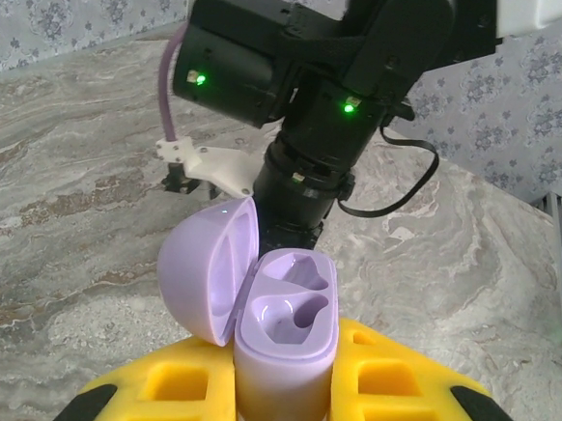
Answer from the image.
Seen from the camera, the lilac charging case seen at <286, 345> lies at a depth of 6.9 cm.
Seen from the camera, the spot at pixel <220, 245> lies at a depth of 7.7 cm.
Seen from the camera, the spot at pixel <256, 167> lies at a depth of 29.8 cm.
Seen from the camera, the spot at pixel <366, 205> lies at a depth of 47.7 cm.
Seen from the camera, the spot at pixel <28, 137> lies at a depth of 39.4 cm.
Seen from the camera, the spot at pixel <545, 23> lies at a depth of 17.5 cm.
